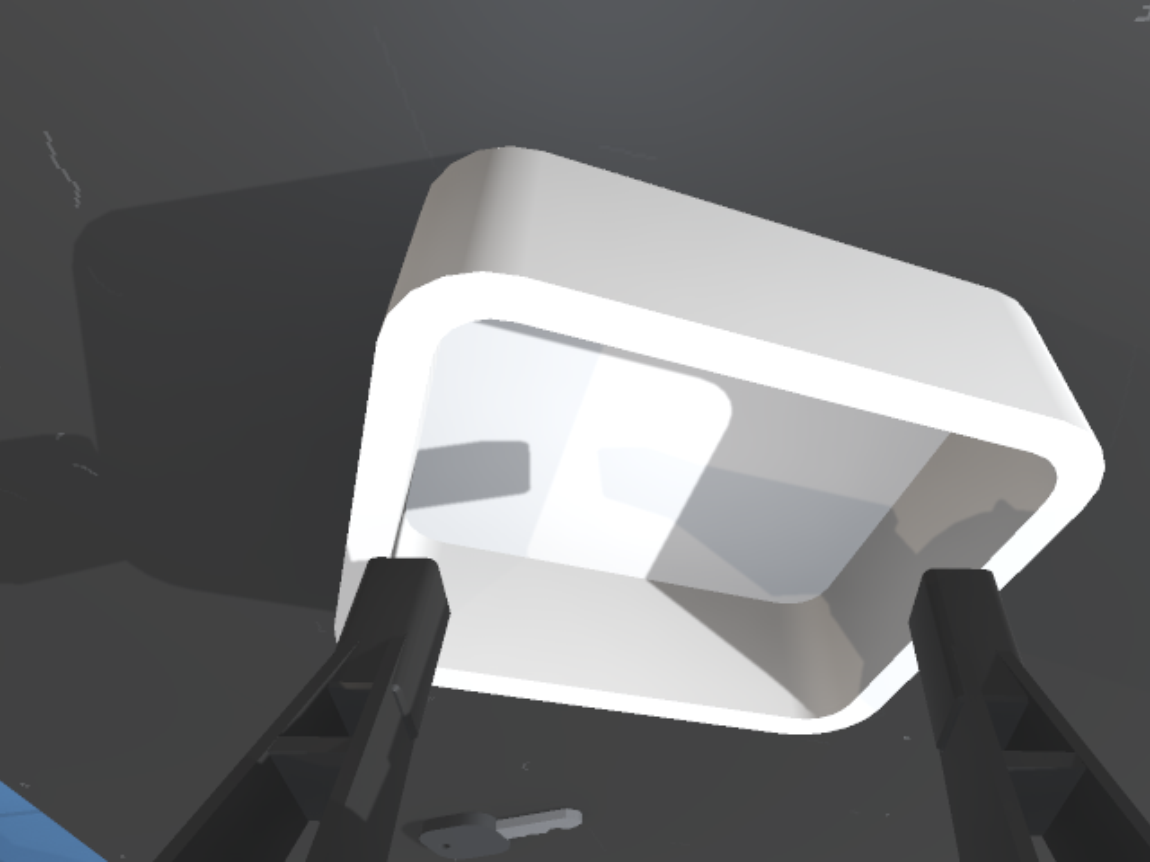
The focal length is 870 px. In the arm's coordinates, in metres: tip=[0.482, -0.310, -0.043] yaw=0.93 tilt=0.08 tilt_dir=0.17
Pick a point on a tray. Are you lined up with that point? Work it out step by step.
Tray: at (683, 474)
Where the gripper would land: (671, 408)
Error right in the picture ≈ 0.003 m
Error up in the picture ≈ -0.017 m
Picture right, in the arm's axes = (cos(yaw), sin(yaw)) = (cos(0.93), sin(0.93)) = (0.598, 0.802)
Picture up, in the arm's axes = (-sin(yaw), cos(yaw)) = (-0.802, 0.598)
Move = error right × picture right + error up × picture up = 0.003 × (0.598, 0.802) + (-0.017) × (-0.802, 0.598) = (0.015, -0.008) m
Target = tip + move = (0.482, -0.310) + (0.015, -0.008) = (0.497, -0.318) m
Distance to move = √(0.015² + (-0.008)²) = 0.017 m
Lined up (within 0.02 m)? 0.017 < 0.02, so yes
